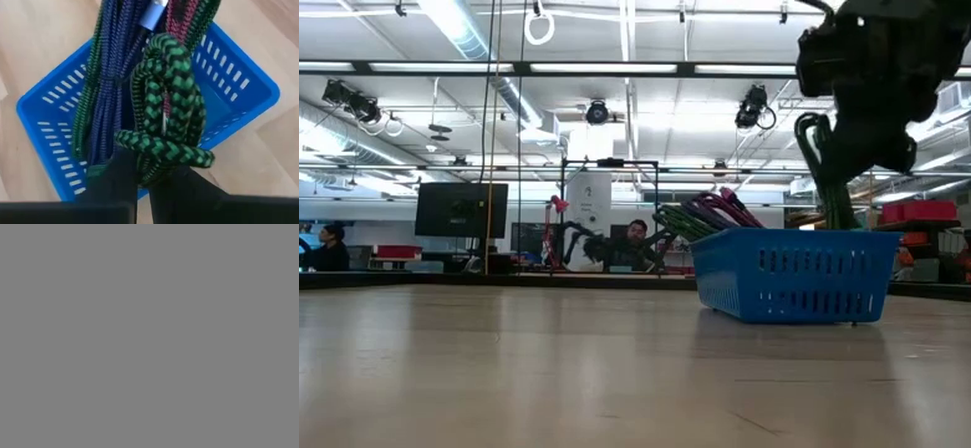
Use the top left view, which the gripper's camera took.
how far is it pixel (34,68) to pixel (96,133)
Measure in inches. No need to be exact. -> Straight line: 5 in.
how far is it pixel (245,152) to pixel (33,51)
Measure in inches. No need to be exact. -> Straight line: 9 in.
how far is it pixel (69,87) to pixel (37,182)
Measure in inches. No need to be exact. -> Straight line: 4 in.
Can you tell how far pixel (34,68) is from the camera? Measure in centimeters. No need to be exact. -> I'd estimate 25 cm.
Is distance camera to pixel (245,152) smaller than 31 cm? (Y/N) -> Y
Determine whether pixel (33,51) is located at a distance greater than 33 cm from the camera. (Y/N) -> N
